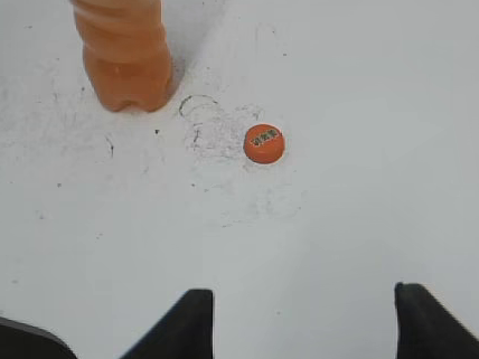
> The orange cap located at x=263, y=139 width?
0.029 metres
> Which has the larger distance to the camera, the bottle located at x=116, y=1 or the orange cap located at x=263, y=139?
the orange cap
